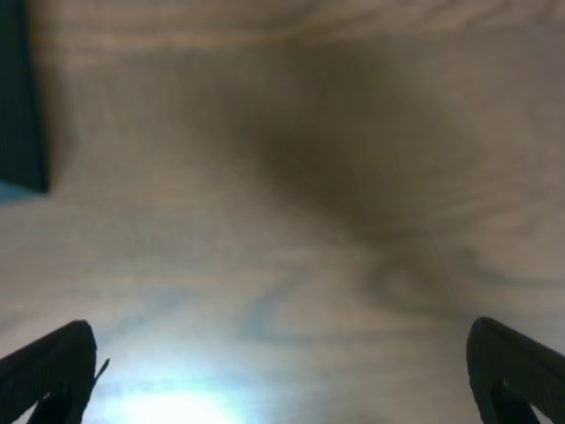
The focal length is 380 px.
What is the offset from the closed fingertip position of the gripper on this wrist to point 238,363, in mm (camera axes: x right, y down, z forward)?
(-29, 71, 171)

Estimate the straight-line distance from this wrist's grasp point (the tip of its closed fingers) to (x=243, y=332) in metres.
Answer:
0.184

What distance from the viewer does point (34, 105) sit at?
0.912ft

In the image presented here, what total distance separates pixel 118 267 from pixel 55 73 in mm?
155

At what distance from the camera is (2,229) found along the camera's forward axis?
0.864 ft

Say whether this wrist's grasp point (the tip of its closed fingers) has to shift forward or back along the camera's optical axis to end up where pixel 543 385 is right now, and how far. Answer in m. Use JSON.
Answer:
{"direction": "back", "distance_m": 0.027}

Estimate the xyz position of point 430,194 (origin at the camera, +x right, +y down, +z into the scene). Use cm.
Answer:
(11.5, -1.3, 29.8)

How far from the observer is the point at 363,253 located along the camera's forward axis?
286 millimetres

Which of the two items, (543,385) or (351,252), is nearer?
(543,385)

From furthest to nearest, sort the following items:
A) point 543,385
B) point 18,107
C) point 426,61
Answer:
point 426,61 > point 18,107 > point 543,385

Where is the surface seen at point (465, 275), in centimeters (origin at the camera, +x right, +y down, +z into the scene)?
(13.9, 4.8, 29.1)

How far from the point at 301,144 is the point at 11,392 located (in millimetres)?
249

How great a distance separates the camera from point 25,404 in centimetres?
7.3

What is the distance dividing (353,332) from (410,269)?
64 mm

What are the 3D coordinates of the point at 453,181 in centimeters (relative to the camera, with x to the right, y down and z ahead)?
(13.4, -2.4, 30.1)

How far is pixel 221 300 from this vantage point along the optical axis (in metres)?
0.271

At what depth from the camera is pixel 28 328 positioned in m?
0.256

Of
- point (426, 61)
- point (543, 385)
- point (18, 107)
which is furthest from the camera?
point (426, 61)

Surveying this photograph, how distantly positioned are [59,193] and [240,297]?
0.150 meters

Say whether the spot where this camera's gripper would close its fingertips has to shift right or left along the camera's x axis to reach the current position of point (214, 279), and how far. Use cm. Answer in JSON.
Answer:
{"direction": "left", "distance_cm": 4.6}

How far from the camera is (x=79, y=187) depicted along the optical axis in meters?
0.272

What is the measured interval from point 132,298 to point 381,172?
20.6 centimetres

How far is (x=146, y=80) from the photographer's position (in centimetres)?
28.9

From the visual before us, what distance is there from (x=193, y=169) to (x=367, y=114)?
142mm

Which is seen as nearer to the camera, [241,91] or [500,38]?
[241,91]

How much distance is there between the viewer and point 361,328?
27.7 centimetres

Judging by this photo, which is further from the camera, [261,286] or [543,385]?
[261,286]
